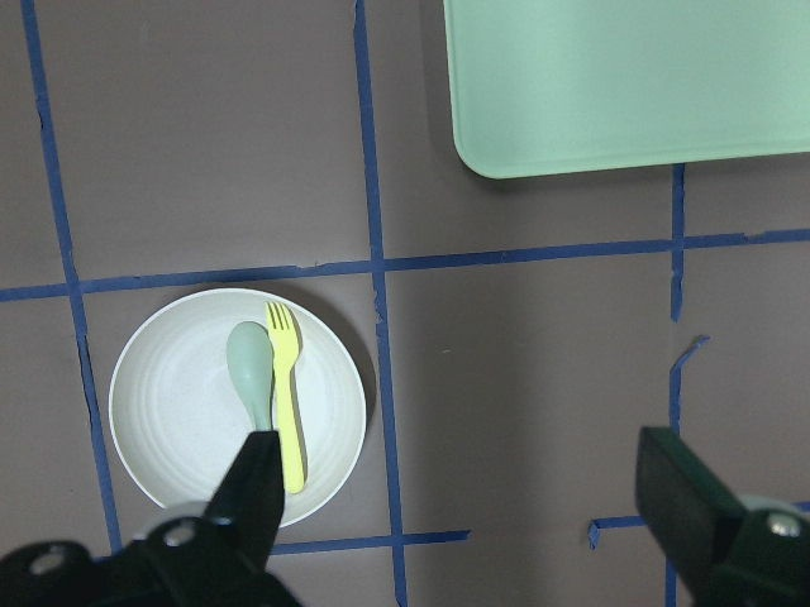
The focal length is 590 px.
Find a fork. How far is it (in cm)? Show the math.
Location: (282, 331)
Endpoints: (280, 304), (298, 491)
Size in pixels = sqrt((298 - 280)^2 + (491 - 304)^2) = 188 px
Physical size: about 15.7 cm
Depth = focal length * physical size / size in pixels = 590 * 15.7 / 188 = 49.3 cm
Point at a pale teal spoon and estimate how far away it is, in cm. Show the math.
Location: (248, 350)
Endpoints: (249, 321), (249, 414)
Size in pixels = 414 - 321 = 93 px
Physical size: about 7.3 cm
Depth = focal length * physical size / size in pixels = 590 * 7.3 / 93 = 46.3 cm
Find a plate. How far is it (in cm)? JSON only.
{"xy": [179, 416], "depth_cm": 48.2}
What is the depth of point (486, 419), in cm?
49.2
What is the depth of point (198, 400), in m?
0.481
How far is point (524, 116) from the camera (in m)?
0.445
